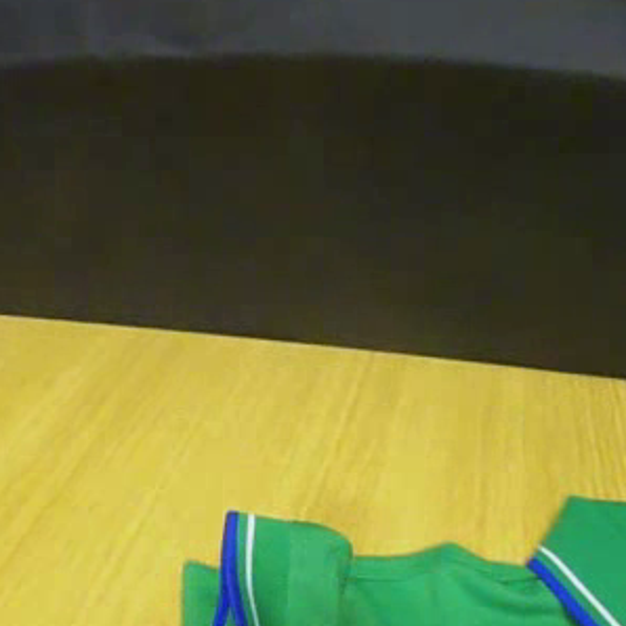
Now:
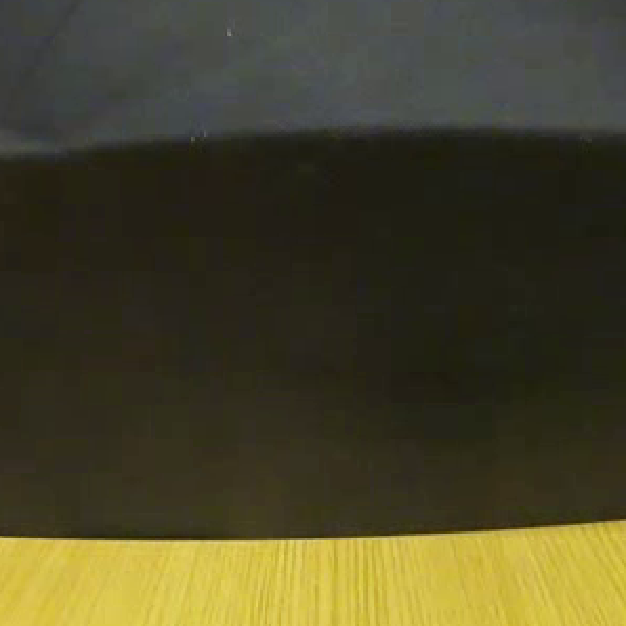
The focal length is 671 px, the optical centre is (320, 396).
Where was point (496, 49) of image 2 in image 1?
[522, 6]
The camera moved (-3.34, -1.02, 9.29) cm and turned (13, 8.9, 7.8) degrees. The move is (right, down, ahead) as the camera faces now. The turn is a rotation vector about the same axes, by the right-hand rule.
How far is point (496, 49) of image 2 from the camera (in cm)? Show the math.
Same point in image 1: (522, 6)
Lens distortion: too large to triangulate
Estimated depth ≈ 18.5 cm
